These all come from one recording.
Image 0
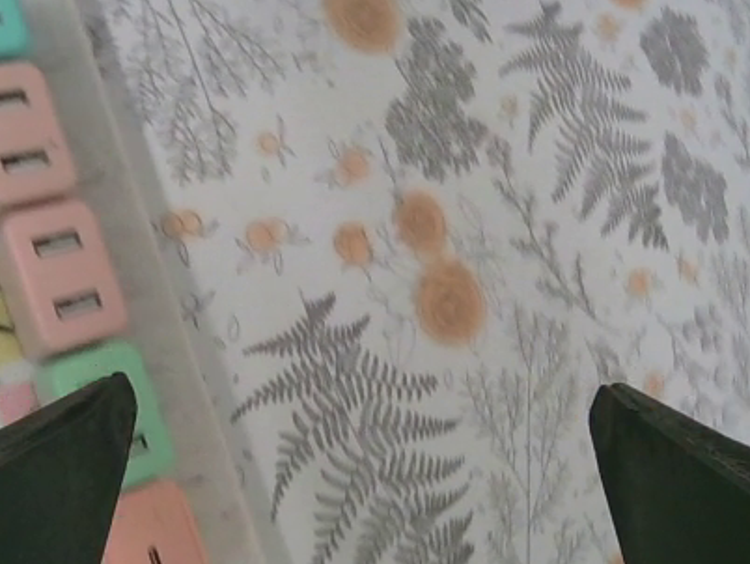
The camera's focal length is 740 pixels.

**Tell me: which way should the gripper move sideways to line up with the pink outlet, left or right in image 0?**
left

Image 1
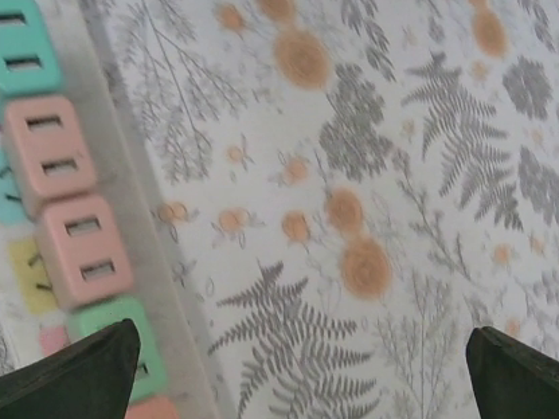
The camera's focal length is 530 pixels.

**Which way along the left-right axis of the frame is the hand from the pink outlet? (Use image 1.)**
right

